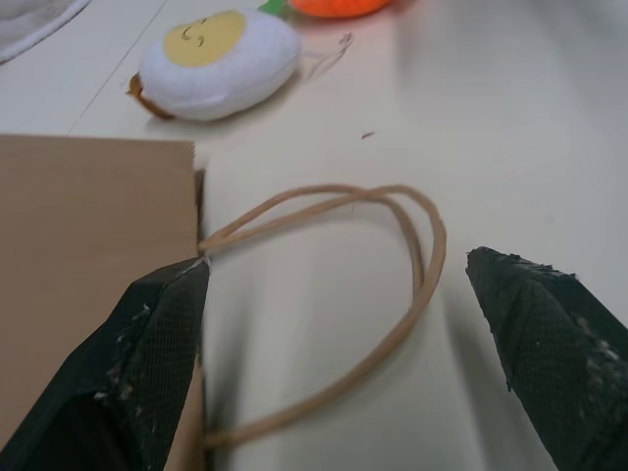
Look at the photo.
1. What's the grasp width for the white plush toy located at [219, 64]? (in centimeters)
5.1 cm.
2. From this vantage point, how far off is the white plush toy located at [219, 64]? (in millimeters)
194 mm.
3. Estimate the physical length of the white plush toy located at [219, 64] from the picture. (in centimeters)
10.2 cm.
